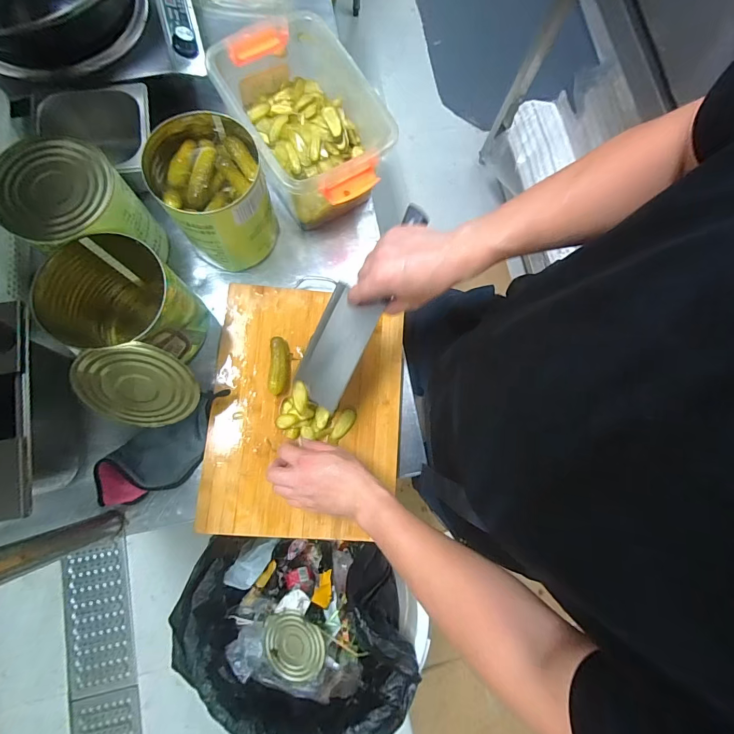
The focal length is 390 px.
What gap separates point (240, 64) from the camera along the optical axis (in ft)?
1.971

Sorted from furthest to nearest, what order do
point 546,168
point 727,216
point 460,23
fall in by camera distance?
point 460,23 > point 546,168 > point 727,216

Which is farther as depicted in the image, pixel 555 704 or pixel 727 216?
pixel 555 704

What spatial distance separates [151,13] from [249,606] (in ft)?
3.781

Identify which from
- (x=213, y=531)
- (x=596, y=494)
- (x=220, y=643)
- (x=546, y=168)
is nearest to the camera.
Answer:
(x=596, y=494)

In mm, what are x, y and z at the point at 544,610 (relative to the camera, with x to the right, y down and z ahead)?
(168, 232, 368)

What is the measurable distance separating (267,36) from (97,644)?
1.593m

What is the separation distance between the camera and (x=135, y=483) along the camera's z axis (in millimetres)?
566

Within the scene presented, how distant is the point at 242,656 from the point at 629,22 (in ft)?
5.312

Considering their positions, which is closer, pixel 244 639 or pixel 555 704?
pixel 555 704

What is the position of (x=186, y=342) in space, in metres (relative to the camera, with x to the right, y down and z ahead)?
(-0.284, -0.038, 0.608)

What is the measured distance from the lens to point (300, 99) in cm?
66.1

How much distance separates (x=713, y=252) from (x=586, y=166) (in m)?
0.219

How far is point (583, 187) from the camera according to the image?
0.392 metres

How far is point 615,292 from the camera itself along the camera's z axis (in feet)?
0.925

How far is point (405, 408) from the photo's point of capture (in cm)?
66.4

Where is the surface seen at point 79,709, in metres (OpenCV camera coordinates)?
(-0.830, 0.988, 1.117)

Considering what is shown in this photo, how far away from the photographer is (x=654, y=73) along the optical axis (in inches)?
35.48

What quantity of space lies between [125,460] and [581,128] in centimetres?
159.1

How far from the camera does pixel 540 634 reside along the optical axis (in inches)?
13.46

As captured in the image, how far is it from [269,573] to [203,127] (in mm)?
854

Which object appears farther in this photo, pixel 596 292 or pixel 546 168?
pixel 546 168

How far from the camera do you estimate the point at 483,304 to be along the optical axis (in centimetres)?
58.0
